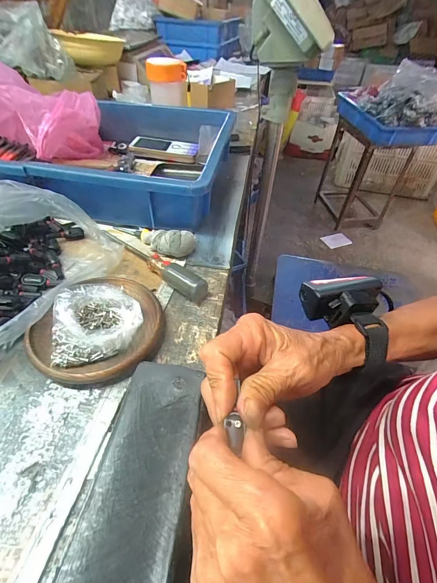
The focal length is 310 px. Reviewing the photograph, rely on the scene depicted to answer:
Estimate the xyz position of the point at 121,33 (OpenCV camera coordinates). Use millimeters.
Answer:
(-412, -1092, 1293)

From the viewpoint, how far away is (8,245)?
328 mm

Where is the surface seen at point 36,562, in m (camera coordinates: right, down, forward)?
(-0.103, 0.153, 0.173)

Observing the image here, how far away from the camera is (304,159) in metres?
2.25

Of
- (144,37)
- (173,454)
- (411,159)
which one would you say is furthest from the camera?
(411,159)

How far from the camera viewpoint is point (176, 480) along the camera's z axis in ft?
0.64

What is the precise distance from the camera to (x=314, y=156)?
2.23 m

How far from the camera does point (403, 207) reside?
176.5 cm

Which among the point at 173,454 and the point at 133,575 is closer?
the point at 133,575

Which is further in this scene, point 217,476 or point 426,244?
point 426,244

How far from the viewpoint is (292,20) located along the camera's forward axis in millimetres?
513

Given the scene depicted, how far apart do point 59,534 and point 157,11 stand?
1.65 meters

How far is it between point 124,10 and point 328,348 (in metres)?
1.53

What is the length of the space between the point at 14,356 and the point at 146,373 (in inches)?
4.80

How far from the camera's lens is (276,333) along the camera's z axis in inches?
8.22

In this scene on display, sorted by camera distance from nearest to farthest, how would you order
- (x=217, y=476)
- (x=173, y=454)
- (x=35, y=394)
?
(x=217, y=476)
(x=173, y=454)
(x=35, y=394)

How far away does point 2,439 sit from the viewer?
0.22m

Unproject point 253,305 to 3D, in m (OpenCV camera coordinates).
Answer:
(0.129, 0.052, 1.127)

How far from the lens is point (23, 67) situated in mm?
649

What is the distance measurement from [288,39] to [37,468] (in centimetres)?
69.7

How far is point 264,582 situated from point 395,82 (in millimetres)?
1531

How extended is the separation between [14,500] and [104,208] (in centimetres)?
31.4

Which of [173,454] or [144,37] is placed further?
[144,37]
